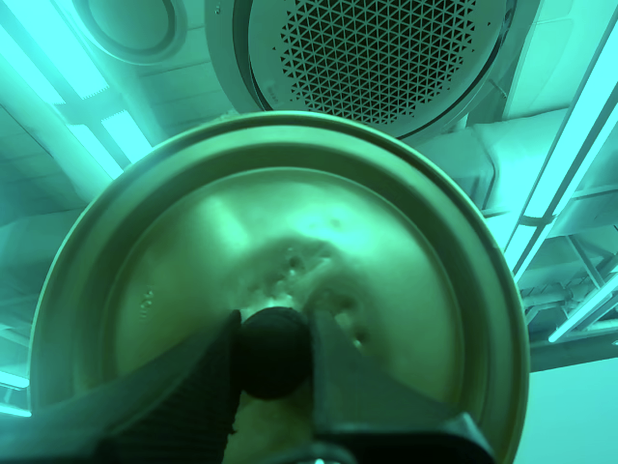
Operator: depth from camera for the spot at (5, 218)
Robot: Looks like 239 cm.
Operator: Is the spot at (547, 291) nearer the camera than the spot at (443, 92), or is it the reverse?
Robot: The nearer one is the spot at (443, 92).
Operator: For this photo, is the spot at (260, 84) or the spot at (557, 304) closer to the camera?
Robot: The spot at (260, 84) sits closer.
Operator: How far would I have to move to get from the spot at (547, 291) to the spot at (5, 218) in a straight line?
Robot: I'd say 491 cm.
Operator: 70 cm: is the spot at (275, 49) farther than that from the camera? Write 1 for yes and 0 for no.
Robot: 1
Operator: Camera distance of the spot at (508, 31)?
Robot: Close to 115 cm.
